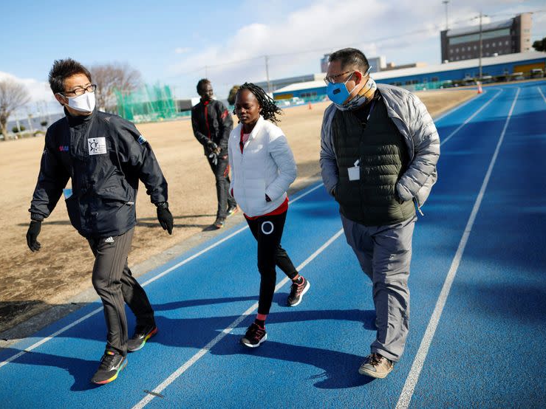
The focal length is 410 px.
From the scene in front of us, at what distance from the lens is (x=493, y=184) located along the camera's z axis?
8427 millimetres

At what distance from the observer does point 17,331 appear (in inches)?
169

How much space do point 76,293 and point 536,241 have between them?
5.85 m

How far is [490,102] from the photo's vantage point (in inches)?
1202

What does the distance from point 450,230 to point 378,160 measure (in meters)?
3.72

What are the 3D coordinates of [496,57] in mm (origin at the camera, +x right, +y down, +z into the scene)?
(42876, -28248, 79725)

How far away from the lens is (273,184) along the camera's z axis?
341cm

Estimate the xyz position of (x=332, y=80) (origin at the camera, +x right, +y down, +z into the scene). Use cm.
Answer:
(41, -86, 289)

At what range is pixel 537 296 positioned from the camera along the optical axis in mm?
3970

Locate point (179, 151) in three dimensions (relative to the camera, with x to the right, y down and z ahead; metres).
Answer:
(-4.48, -2.54, 19.89)

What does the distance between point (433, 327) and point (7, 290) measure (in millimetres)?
5104

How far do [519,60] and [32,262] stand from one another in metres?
87.8

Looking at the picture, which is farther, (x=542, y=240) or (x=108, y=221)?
(x=542, y=240)

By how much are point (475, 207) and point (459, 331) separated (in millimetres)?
4076

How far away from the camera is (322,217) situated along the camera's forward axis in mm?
7425

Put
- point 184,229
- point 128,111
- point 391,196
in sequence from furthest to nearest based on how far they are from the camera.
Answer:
point 128,111
point 184,229
point 391,196

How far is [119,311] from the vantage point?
3.39 m

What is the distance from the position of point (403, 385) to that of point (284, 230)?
3988 millimetres

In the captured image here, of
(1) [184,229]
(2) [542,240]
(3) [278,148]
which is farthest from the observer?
(1) [184,229]

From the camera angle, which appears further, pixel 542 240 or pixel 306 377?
pixel 542 240

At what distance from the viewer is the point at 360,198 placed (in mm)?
2984

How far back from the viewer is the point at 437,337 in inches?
137

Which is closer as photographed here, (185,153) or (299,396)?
(299,396)
